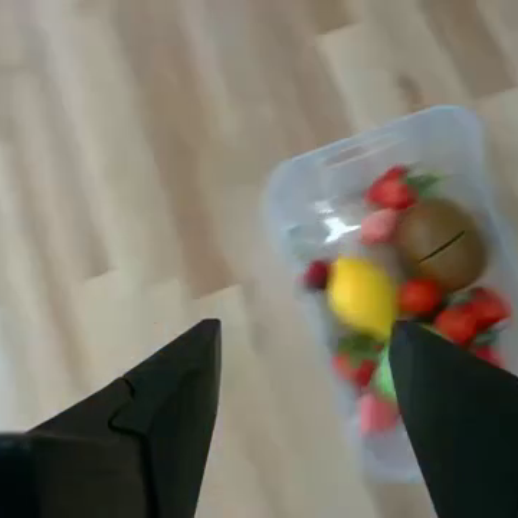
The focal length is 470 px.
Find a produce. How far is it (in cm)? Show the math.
Location: (360, 287)
Endpoints: (329, 284), (397, 309)
Size in the image = √((397 - 329)² + (309 - 284)²) = 72 px
True size ≈ 4.8 cm
Distance = focal length × true size / size in the image = 470 × 4.8 / 72 = 31.3 cm
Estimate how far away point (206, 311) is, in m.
0.358
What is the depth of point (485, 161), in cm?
35.3
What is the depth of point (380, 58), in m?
0.374
